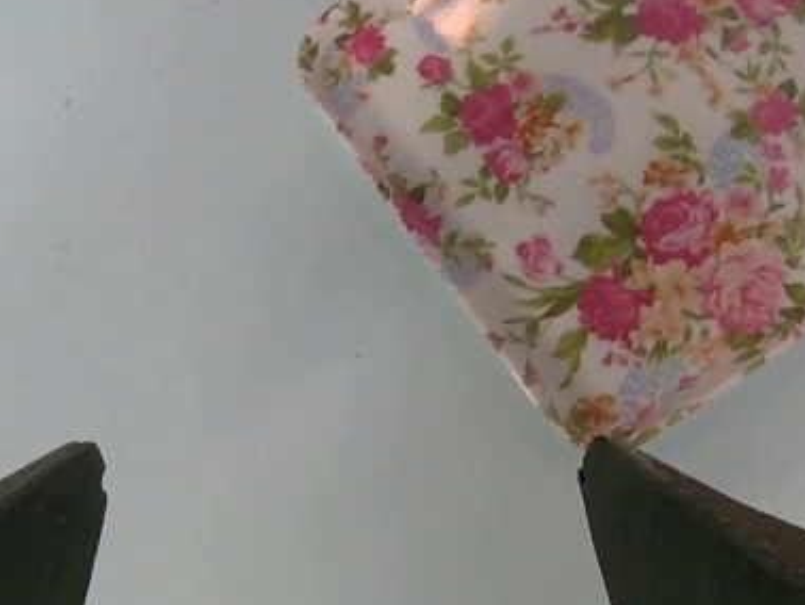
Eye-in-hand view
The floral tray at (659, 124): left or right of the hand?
It's right for the floral tray at (659, 124).
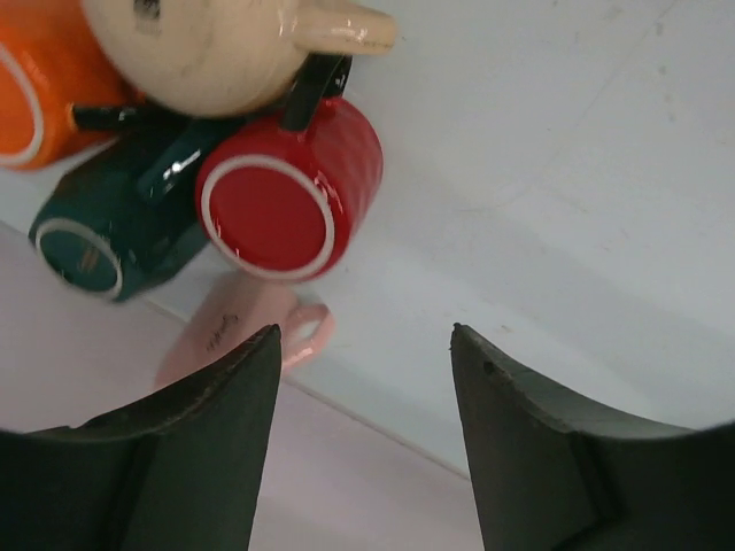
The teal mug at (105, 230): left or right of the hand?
It's left for the teal mug at (105, 230).
